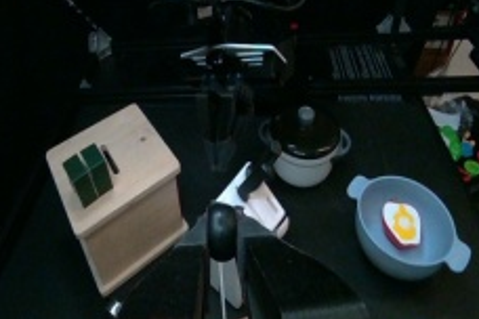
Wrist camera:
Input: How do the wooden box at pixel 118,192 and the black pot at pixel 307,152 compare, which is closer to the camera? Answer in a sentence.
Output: That's the wooden box.
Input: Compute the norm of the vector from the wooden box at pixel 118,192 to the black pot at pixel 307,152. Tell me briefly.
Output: 283 millimeters
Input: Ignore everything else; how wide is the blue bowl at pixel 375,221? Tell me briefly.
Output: Maybe 121 millimeters.
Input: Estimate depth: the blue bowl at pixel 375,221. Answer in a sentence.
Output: The blue bowl at pixel 375,221 sits about 470 millimeters away.
